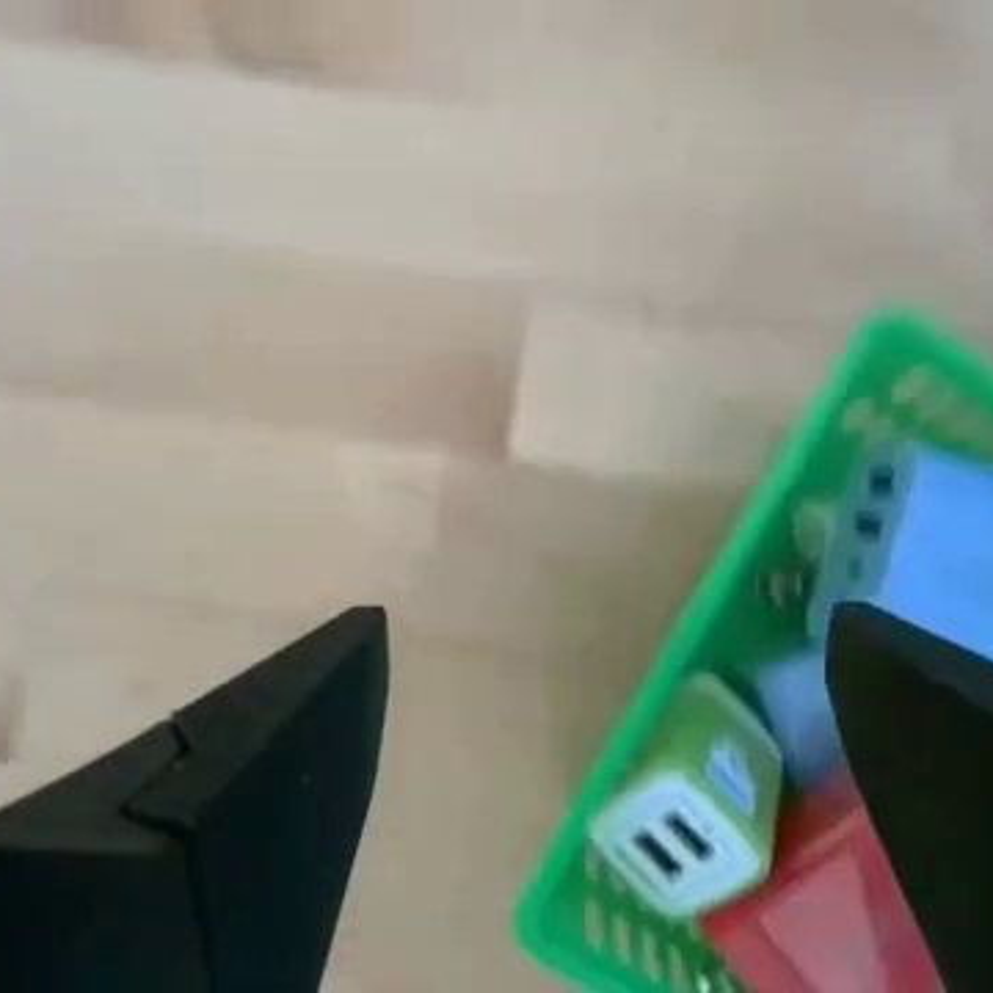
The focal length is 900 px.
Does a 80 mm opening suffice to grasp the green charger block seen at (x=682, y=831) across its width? Yes.
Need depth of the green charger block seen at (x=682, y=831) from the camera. 184 mm.
